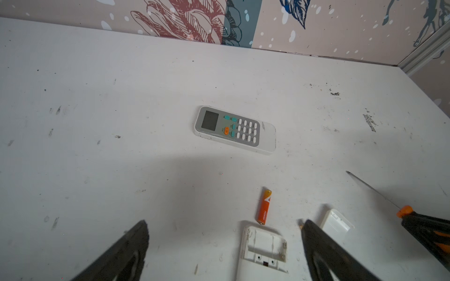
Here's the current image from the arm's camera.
**Question:** What advance is still needed to bring the fingertips level with the orange battery located at (x=264, y=206)? (in centimeters) Use a full sentence.
**Answer:** Along where the gripper points, the separation between its tips and the orange battery located at (x=264, y=206) is 8.7 cm.

**Question:** What's the left-right separation from the fingertips to the opened remote located at (x=264, y=253)? (in centimeters) Use a full sentence.
**Answer:** The lateral move that lines the hand up with the opened remote located at (x=264, y=253) is 4.8 cm right.

**Question:** does the gripper need to shift left to line up with the orange battery located at (x=264, y=206)
Answer yes or no.
**Answer:** No.

